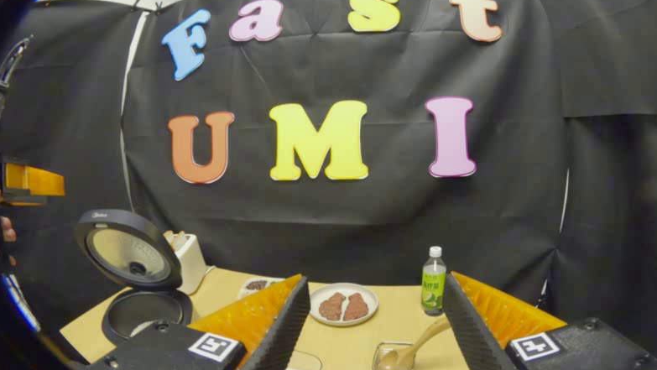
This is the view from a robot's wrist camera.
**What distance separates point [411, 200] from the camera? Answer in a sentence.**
The image puts point [411, 200] at a depth of 886 mm.

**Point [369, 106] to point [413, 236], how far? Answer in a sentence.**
The segment joining point [369, 106] and point [413, 236] has a length of 541 mm.

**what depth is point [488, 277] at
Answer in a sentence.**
Measured from the camera, point [488, 277] is 842 mm away.

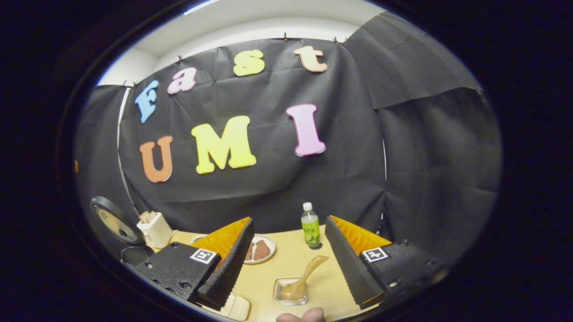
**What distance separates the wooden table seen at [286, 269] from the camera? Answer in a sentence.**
The image puts the wooden table seen at [286, 269] at a depth of 360 mm.

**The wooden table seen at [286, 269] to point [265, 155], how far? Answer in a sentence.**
The segment joining the wooden table seen at [286, 269] and point [265, 155] has a length of 601 mm.

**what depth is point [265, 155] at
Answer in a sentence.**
Measured from the camera, point [265, 155] is 737 mm away.

